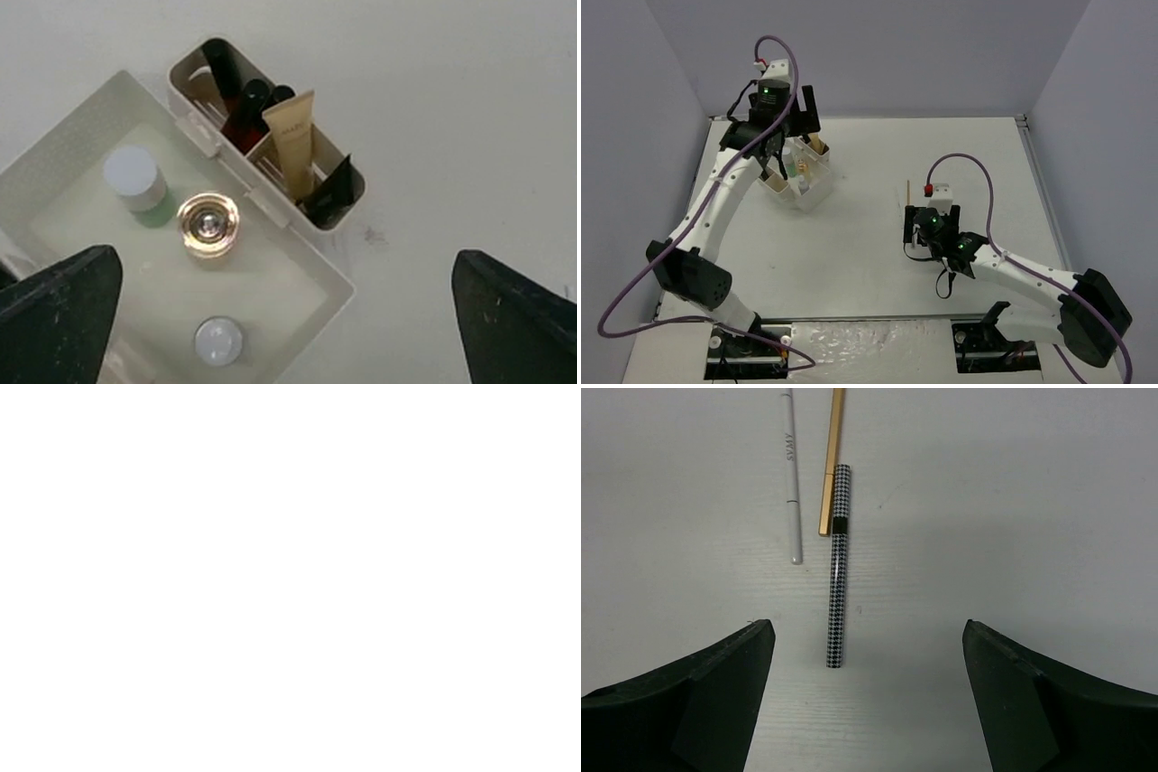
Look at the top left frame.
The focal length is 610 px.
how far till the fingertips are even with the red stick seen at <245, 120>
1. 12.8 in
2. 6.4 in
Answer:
2.
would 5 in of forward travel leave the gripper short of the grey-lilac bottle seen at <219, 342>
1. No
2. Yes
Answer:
1.
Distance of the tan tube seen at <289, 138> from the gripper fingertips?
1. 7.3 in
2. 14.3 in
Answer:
1.
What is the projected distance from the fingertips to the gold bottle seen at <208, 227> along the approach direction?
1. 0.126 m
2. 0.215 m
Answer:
1.
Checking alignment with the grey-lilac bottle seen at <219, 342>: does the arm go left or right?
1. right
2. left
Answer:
2.
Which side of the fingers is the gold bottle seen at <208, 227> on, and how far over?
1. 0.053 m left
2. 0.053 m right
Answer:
1.
